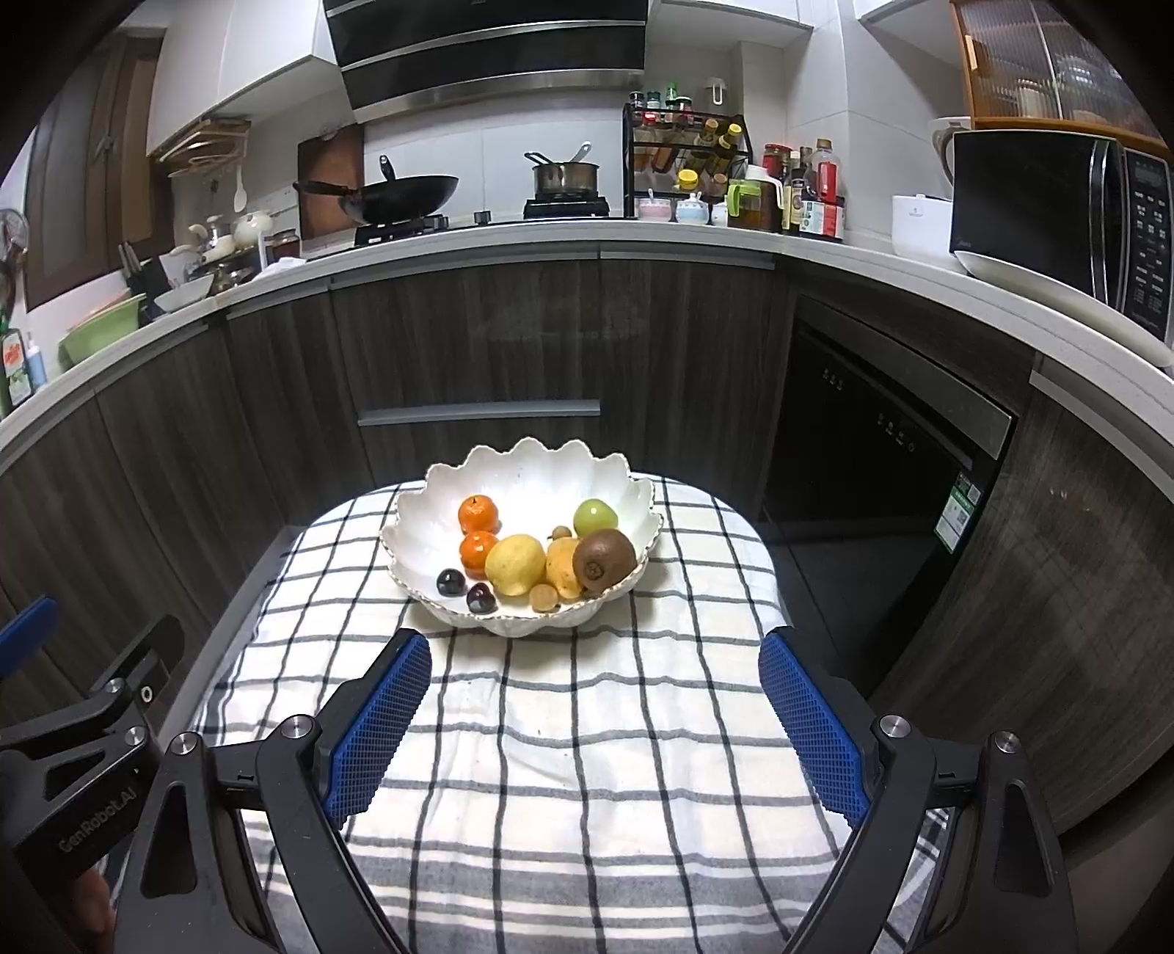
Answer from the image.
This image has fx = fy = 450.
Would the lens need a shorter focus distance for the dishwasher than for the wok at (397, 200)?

yes

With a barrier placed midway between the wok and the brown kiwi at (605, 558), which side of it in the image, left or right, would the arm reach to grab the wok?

left

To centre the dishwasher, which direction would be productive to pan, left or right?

right

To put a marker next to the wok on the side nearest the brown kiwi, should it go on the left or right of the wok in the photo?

right

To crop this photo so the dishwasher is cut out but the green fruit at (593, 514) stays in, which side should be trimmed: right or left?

right

